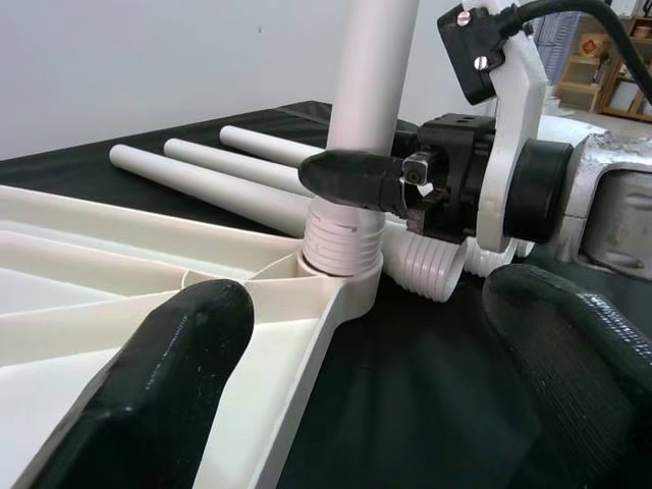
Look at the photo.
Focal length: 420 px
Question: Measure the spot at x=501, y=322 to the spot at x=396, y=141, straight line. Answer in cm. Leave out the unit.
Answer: 16.3

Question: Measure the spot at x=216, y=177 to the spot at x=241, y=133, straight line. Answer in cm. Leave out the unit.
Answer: 16.6

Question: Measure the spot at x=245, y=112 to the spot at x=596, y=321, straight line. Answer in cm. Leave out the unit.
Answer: 77.2

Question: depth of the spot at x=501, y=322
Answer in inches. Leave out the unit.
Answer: 3.6

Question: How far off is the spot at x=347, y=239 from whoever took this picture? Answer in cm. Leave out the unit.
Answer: 24.0

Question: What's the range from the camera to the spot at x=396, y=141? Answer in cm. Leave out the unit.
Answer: 23.7

